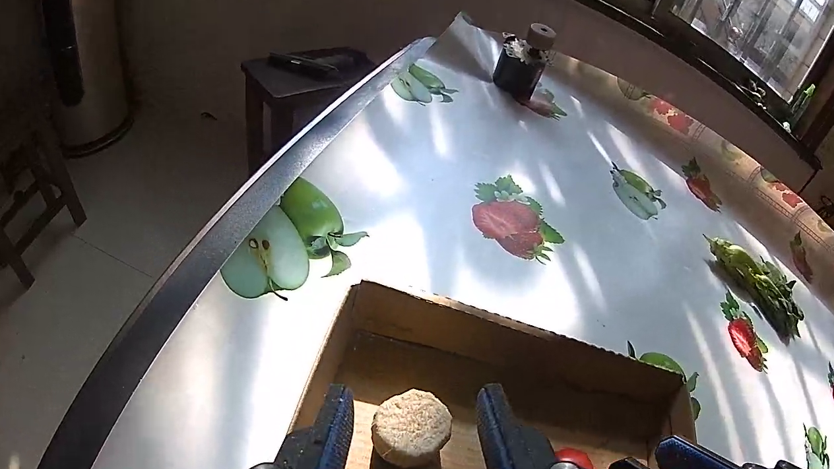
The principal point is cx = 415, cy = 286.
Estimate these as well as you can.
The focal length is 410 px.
Query: Relative to the camera, where is the beige chunk? Axes are x right, y up, z backward; units are metres.
Result: -0.002, -0.054, -0.158
